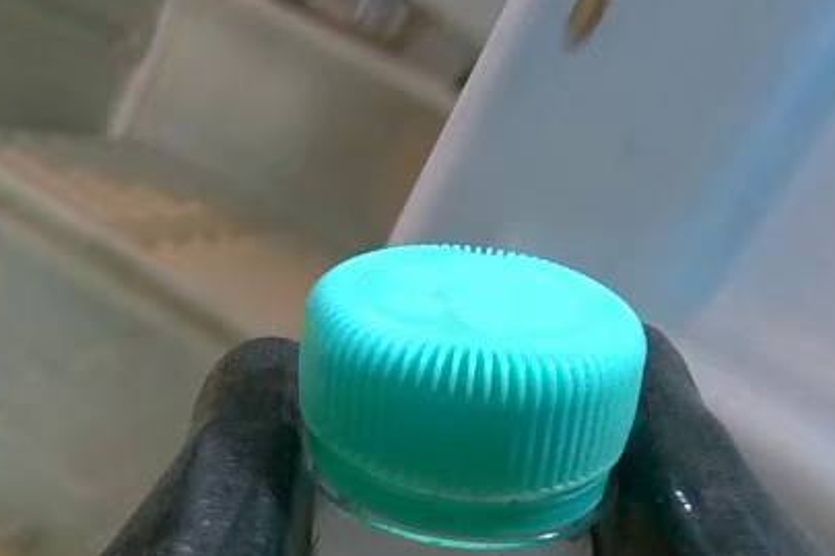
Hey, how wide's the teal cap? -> About 2.9 cm.
